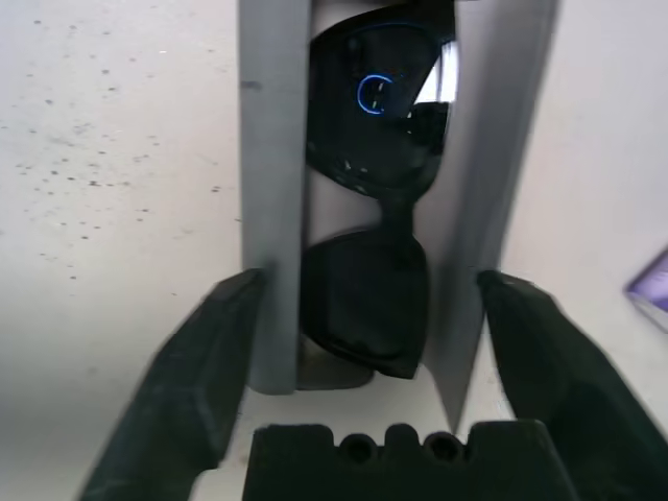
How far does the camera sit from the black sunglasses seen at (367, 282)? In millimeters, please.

~158 millimetres

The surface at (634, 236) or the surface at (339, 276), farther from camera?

the surface at (634, 236)

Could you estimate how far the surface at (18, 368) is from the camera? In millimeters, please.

~178 millimetres

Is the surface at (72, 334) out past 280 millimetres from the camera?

no

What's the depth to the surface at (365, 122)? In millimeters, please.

~134 millimetres

